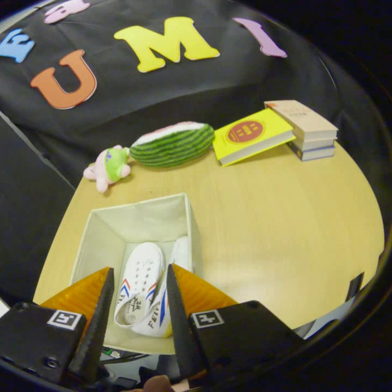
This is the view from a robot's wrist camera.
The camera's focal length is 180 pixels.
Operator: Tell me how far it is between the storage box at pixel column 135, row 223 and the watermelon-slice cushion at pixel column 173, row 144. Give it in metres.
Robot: 0.308m
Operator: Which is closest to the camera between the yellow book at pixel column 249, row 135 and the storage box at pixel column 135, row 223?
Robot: the storage box
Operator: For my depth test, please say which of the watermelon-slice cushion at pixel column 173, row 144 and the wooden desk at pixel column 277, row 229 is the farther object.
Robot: the watermelon-slice cushion
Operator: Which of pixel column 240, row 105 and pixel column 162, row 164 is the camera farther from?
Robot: pixel column 240, row 105
